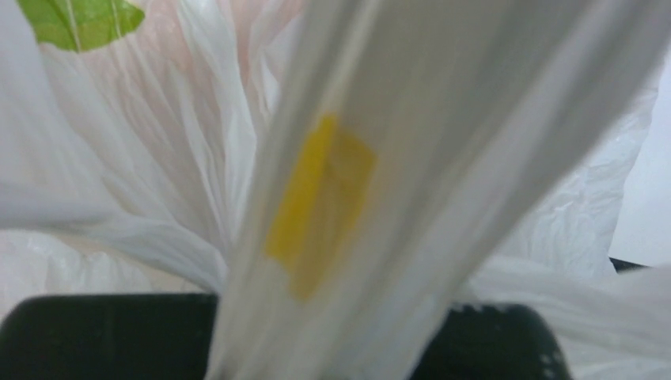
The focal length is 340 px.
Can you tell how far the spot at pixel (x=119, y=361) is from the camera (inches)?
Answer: 1.2 inches.
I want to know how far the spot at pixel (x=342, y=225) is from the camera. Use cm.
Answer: 15.5 centimeters.
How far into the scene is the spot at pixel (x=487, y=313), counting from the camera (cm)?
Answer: 3.2 centimeters.
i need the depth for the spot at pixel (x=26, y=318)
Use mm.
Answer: 32 millimeters.
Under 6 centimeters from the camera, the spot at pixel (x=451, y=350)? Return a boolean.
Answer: True
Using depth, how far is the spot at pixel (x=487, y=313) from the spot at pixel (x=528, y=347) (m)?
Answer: 0.004 meters.
